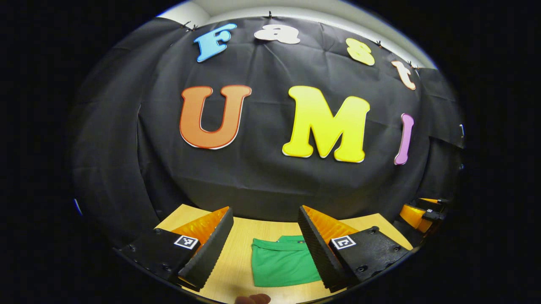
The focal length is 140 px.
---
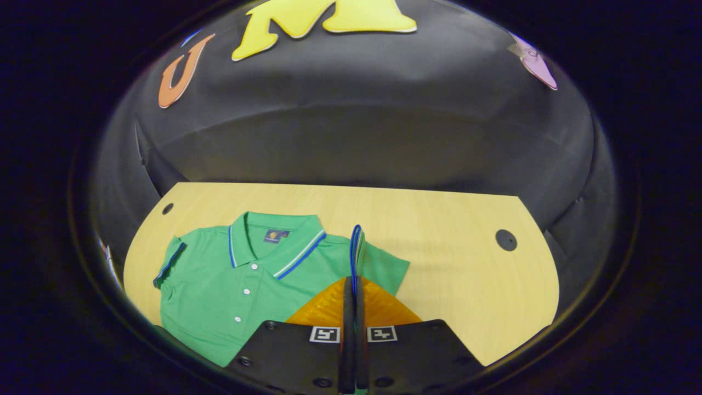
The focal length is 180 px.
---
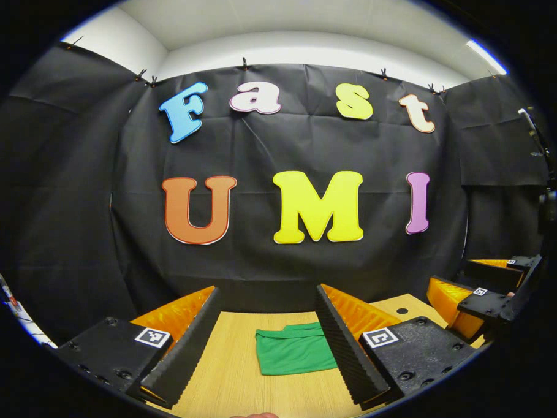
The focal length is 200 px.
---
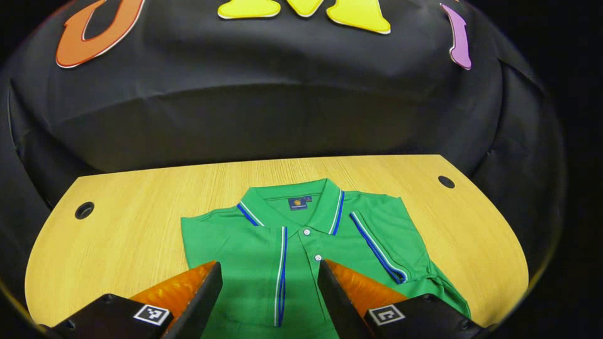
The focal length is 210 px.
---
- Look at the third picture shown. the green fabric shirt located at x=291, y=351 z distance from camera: 17.2 inches.
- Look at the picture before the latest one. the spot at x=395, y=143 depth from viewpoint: 27.9 inches.
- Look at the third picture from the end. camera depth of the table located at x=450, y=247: 9.1 inches.
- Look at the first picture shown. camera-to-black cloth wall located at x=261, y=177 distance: 19.0 inches.
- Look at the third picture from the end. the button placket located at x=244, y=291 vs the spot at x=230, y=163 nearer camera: The button placket located at x=244, y=291.
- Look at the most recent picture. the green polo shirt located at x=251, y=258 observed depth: 4.3 inches.
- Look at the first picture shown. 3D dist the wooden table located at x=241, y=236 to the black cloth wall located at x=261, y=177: 10.7 inches.
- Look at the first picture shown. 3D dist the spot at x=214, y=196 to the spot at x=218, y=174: 4.7 inches.
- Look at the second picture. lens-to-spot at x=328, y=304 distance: 3.7 inches.
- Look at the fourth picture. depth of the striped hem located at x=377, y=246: 4.8 inches.
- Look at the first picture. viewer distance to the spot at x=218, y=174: 19.1 inches.
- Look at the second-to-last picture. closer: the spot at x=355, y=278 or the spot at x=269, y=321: The spot at x=269, y=321.
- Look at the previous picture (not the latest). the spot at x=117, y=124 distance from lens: 23.2 inches.
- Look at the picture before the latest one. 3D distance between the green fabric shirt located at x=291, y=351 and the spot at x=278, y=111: 37.9 inches.
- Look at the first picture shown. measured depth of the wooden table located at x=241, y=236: 15.9 inches.
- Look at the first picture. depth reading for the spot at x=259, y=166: 18.7 inches.
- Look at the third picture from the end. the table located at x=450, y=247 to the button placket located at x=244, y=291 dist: 12.2 inches.
